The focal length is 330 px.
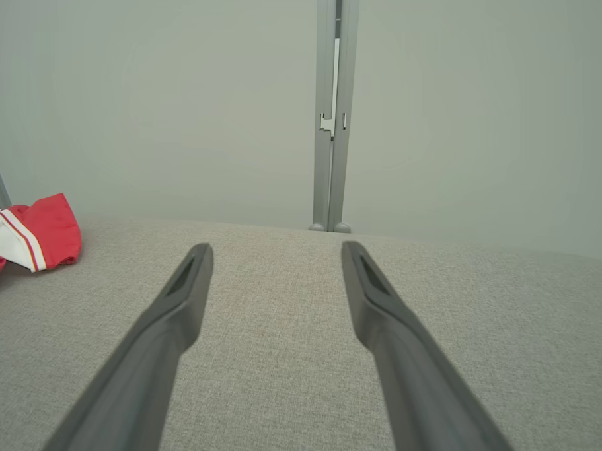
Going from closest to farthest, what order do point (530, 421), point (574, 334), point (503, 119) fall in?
1. point (530, 421)
2. point (574, 334)
3. point (503, 119)

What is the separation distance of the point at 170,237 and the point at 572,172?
75.6 cm

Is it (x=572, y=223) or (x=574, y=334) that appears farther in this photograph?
(x=572, y=223)

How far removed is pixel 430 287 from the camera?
1.128 feet

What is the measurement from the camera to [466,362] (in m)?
0.253

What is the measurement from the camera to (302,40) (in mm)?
654

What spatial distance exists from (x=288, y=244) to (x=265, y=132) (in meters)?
0.388

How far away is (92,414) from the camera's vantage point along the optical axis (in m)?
0.054

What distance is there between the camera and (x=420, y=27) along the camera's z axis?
2.064 ft

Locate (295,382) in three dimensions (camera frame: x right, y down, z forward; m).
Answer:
(-0.003, 0.114, 0.227)

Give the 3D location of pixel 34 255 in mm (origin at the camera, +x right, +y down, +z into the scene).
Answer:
(-314, 34, 344)

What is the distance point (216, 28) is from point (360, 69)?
0.296 meters

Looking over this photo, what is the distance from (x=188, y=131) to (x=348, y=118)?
0.356 metres

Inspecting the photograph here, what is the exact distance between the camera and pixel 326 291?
1.075 ft

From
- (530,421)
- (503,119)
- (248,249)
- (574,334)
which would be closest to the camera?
(530,421)

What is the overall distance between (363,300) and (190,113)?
2.417ft

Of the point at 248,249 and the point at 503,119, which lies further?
the point at 503,119

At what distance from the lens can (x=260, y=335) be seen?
10.49 inches

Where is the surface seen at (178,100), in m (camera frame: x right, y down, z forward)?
(-0.272, -0.277, 0.712)

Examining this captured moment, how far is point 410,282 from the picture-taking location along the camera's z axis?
13.83 inches

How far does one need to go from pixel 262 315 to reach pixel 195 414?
106 mm

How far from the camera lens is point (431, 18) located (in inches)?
24.49

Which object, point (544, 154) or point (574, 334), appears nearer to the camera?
point (574, 334)
